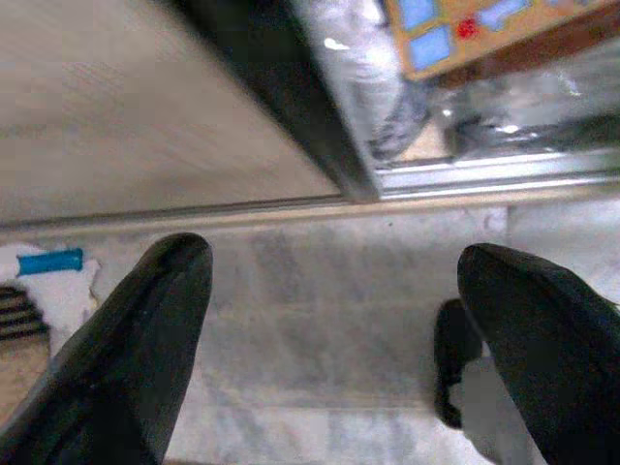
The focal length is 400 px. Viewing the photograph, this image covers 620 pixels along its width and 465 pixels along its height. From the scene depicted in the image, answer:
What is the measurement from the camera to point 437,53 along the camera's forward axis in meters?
0.284

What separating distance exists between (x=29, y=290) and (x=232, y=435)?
48.8 centimetres

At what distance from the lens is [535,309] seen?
0.242 ft

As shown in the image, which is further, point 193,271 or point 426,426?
point 426,426

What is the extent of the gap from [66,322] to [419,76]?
0.783 meters

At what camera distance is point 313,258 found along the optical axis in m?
0.664

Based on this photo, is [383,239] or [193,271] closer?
[193,271]

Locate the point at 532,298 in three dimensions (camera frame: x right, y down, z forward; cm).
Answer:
(4.2, 1.3, 7.4)

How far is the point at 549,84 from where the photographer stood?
1.105 feet

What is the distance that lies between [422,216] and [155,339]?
592mm

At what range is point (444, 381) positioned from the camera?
593mm

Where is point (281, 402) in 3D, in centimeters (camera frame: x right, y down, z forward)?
(-5.4, 29.6, 68.3)

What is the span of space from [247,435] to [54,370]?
2.393ft

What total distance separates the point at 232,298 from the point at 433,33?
0.546m

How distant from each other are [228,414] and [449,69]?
0.663 meters

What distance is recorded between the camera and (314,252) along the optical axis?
66.3cm

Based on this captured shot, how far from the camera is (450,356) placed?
0.585m

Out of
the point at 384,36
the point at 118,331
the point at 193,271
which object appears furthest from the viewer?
the point at 384,36

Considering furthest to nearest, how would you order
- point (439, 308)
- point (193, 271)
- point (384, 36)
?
point (439, 308), point (384, 36), point (193, 271)

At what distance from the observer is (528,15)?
0.246 m

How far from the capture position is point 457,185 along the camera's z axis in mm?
529

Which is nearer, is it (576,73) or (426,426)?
(576,73)

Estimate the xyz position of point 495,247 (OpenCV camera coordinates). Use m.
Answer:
(0.044, 0.004, 0.094)
